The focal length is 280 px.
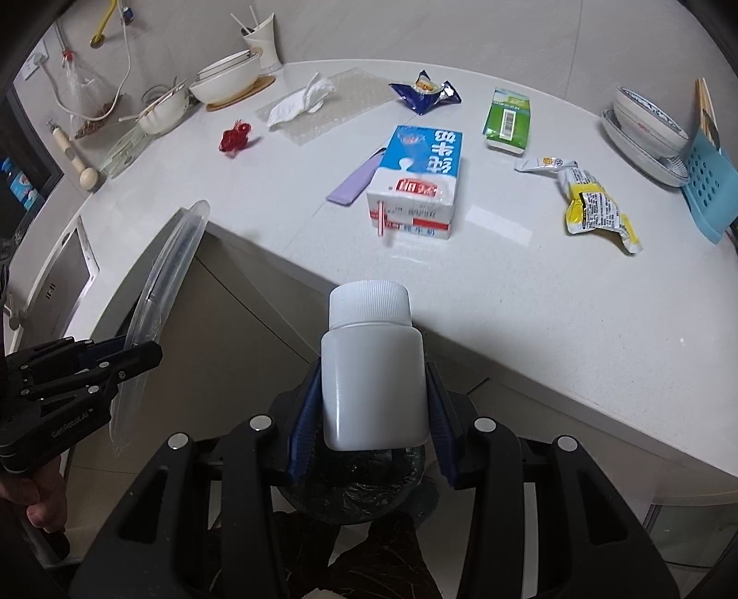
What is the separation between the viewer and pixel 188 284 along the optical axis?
0.383 meters

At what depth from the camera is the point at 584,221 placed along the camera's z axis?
20.1 cm

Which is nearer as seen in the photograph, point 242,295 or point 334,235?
point 334,235

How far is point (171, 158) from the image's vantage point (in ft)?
1.272

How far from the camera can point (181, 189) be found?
0.319 metres

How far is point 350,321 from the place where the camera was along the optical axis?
11.1 centimetres

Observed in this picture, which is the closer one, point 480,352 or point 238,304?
point 480,352

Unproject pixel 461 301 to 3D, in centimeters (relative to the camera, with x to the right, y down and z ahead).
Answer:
(6.1, 0.1, 19.4)

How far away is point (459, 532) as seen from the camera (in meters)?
0.703

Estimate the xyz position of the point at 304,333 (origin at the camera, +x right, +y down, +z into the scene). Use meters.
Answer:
(-0.180, 0.084, 0.703)

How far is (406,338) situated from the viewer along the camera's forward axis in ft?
0.346

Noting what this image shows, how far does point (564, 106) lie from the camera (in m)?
0.346

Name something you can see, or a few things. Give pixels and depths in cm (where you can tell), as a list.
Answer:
- crumpled white tissue (302, 102): 33.3 cm
- yellow wrapper (595, 210): 19.6 cm
- blue milk carton (418, 178): 20.1 cm
- white plastic pill bottle (371, 369): 9.9 cm
- red mesh scrap (235, 137)

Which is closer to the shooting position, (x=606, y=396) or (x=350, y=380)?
(x=350, y=380)

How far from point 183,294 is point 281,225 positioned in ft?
0.861

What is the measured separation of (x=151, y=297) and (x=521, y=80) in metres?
0.659

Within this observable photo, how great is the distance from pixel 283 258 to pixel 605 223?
29.2 centimetres

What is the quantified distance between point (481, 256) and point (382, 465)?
40.2 centimetres
